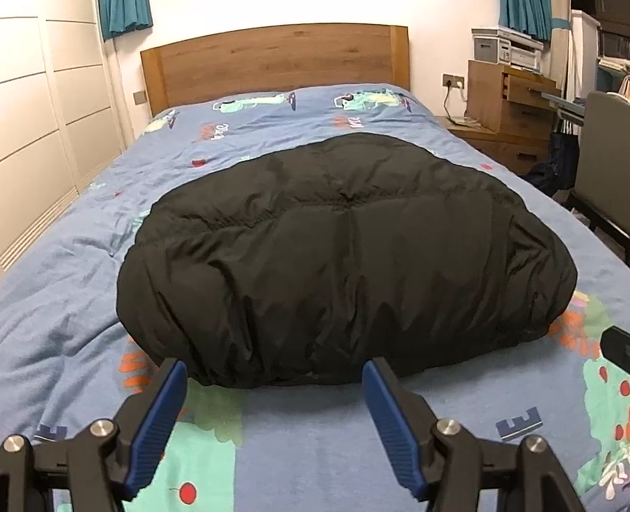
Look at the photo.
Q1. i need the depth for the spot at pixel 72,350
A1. 0.363 meters

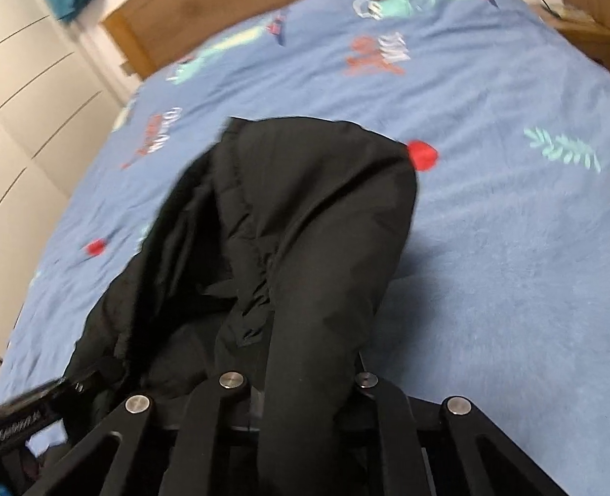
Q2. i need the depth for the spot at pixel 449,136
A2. 0.298 meters

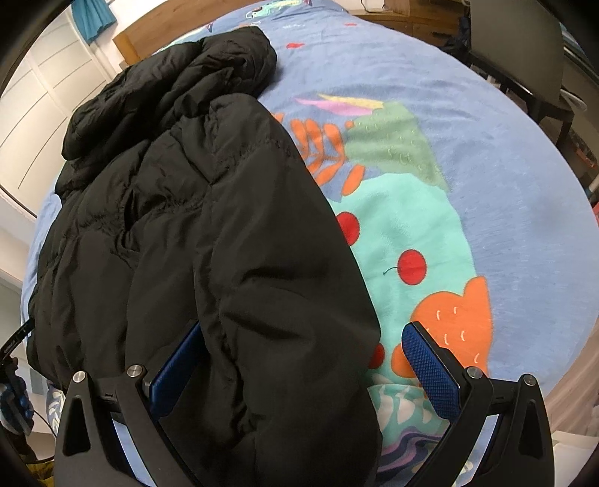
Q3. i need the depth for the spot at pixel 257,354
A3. 0.087 meters

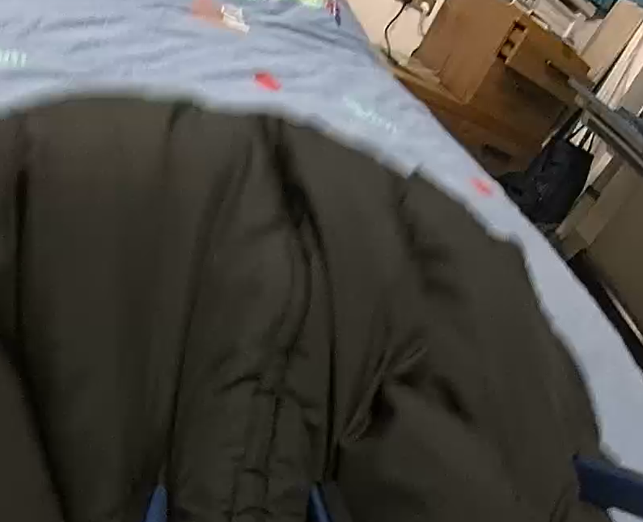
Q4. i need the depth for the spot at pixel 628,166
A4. 1.344 meters

